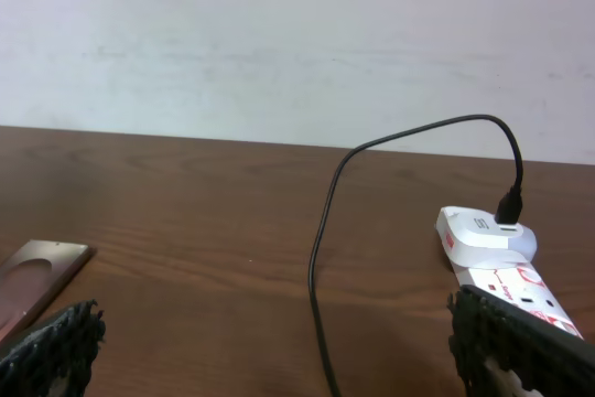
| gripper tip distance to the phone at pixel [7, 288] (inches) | 13 |
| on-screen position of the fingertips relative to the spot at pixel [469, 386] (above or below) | above |
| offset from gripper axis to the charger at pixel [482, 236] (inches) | right 7 / down 3 |
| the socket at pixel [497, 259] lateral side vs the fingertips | right |
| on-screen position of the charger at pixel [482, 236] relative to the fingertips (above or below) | above |
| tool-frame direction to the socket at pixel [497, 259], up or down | down |
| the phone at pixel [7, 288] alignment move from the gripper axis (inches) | left 9 / down 5 |
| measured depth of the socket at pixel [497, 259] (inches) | 12 |
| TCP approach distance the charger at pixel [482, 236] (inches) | 8 |
